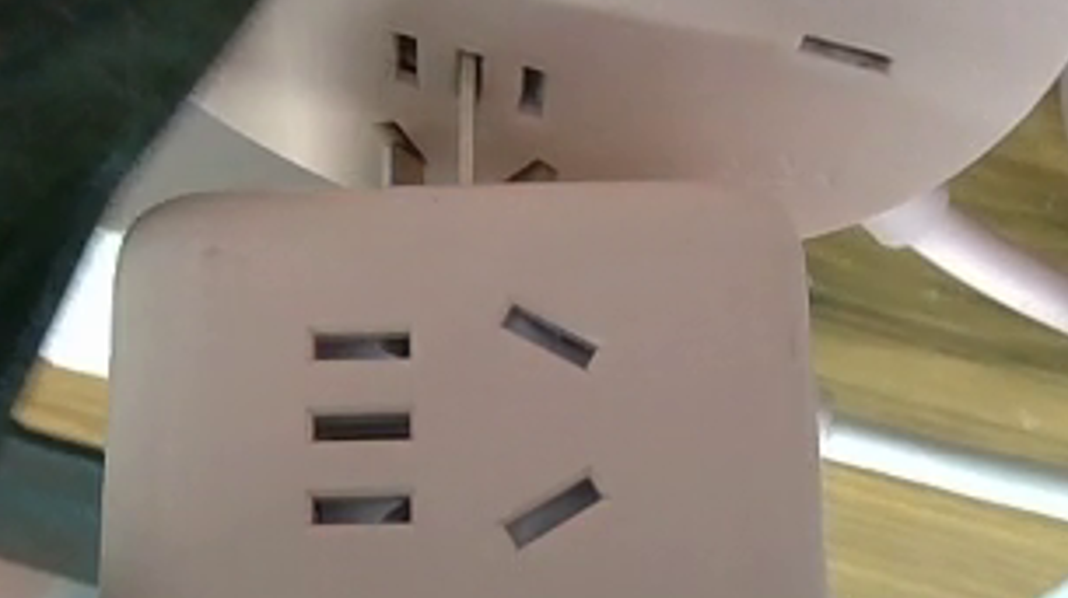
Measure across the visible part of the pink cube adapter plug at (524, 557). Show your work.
True size ≈ 5.8 cm
Edges: (99, 569), (823, 550)
Size in the image = √((823 - 99)² + (569 - 550)²) = 724 px
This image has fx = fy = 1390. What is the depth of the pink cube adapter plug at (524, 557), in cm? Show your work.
Depth = focal length × true size / size in the image = 1390 × 5.8 / 724 = 11.1 cm
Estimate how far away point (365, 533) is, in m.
0.11
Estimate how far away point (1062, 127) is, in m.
0.16
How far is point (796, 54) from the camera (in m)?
0.12
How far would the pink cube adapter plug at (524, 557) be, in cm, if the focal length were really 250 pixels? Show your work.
Depth = focal length × true size / size in the image = 250 × 5.8 / 724 = 2.0 cm
